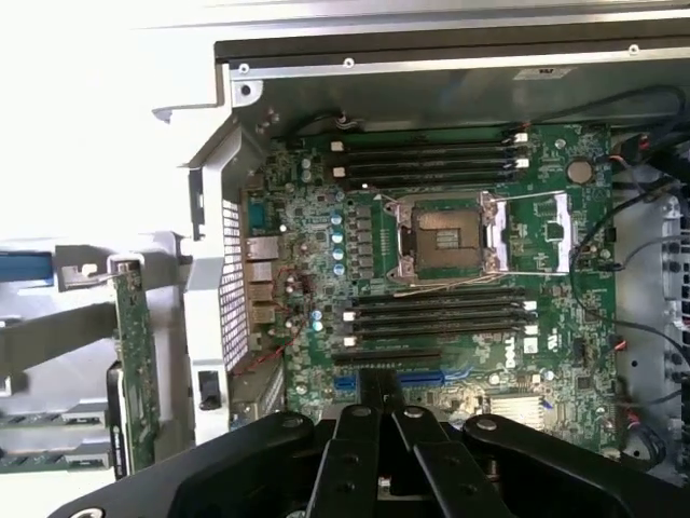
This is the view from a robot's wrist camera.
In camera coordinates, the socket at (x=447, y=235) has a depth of 35.3 cm.
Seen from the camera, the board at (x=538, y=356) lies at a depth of 36.3 cm.
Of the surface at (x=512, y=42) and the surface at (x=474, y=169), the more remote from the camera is the surface at (x=474, y=169).
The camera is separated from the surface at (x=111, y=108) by 36.6 cm.
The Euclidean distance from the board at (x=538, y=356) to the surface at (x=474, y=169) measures 16.9 cm.
